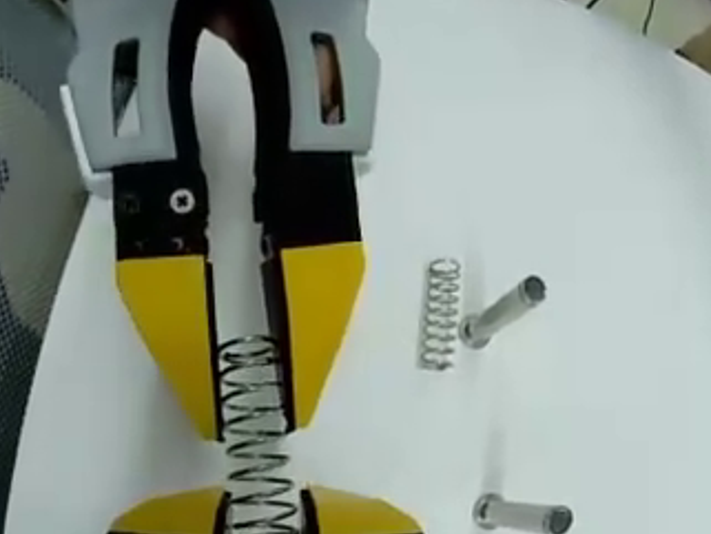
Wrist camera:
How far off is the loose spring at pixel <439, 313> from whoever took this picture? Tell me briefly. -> About 22.3 cm from the camera.
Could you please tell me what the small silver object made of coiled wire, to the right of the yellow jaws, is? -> It is a small metal spring.
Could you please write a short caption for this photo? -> Yellow-tipped gripper jaws reach over a white table with metal parts lying on it.
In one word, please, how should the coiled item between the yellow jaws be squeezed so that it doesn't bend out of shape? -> Gently
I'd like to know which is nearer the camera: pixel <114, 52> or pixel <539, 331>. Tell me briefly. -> Pixel <114, 52>.
